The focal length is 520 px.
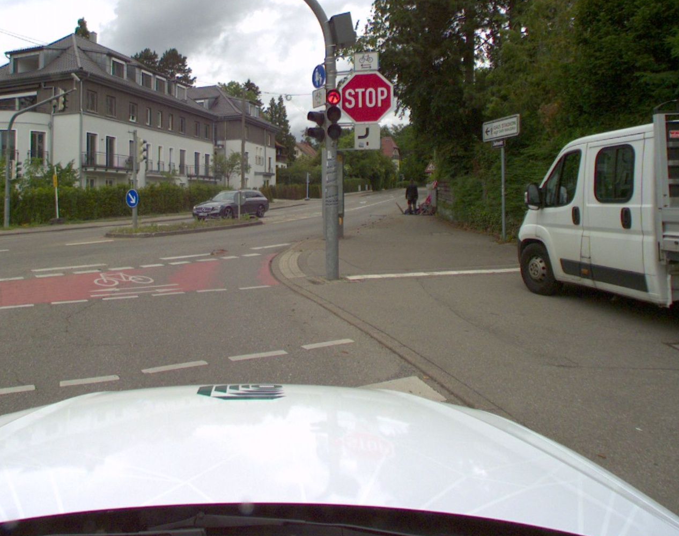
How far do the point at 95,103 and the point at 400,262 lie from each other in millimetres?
31164

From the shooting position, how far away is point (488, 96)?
15.8m

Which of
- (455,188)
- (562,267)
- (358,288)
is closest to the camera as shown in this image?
(562,267)

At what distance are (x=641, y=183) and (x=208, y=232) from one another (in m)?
13.9

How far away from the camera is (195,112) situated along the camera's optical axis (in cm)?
4674

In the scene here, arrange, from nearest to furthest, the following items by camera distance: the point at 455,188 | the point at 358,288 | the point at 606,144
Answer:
the point at 606,144 < the point at 358,288 < the point at 455,188

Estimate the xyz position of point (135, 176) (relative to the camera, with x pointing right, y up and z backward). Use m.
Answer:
(-14.37, 6.17, -33.86)

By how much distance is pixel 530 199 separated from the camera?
783cm

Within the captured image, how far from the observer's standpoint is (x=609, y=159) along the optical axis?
647 centimetres

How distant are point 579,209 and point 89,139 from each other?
33898 mm

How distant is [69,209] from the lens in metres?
25.8

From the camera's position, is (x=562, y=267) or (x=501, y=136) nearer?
(x=562, y=267)

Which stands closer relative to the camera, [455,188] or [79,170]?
[455,188]

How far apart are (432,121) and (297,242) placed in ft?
27.9

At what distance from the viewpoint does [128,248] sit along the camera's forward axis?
41.8 ft

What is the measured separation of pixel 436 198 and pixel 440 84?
10057 mm

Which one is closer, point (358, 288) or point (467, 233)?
point (358, 288)

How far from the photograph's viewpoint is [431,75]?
19344 millimetres

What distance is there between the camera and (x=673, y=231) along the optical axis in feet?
18.6

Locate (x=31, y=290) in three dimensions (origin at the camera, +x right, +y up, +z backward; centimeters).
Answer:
(-474, -40, -734)

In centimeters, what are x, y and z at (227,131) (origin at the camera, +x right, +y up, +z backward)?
(-1297, 1527, -5682)

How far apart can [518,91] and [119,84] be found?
30849 millimetres

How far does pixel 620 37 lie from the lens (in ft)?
31.3
